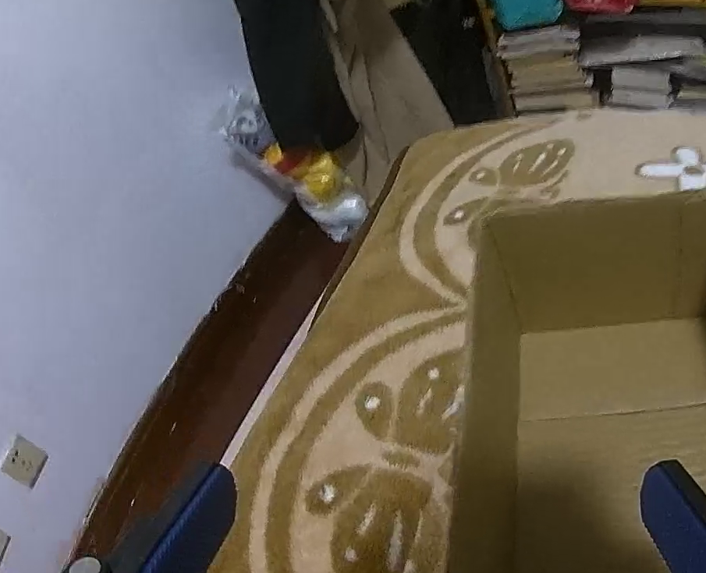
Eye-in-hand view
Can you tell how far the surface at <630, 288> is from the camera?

10.3 inches.

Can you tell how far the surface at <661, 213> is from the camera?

8.6 inches.

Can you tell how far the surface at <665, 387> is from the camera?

9.7 inches.

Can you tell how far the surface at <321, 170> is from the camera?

45.5 inches.

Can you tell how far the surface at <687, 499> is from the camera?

2.8 inches.

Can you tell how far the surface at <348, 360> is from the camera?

15.6 inches.

